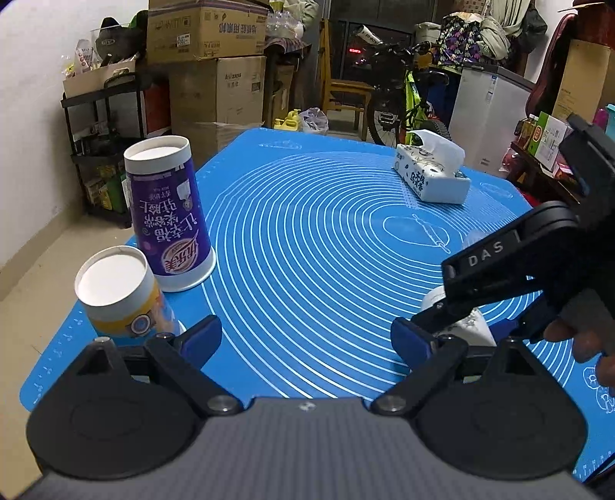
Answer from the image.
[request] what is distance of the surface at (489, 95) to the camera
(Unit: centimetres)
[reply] 114.6 cm
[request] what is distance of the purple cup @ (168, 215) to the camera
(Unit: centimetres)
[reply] 20.4 cm
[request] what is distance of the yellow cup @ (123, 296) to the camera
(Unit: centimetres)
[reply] 13.0 cm
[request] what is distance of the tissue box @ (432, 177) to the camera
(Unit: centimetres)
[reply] 39.8 cm
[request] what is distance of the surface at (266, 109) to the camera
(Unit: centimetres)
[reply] 130.0 cm
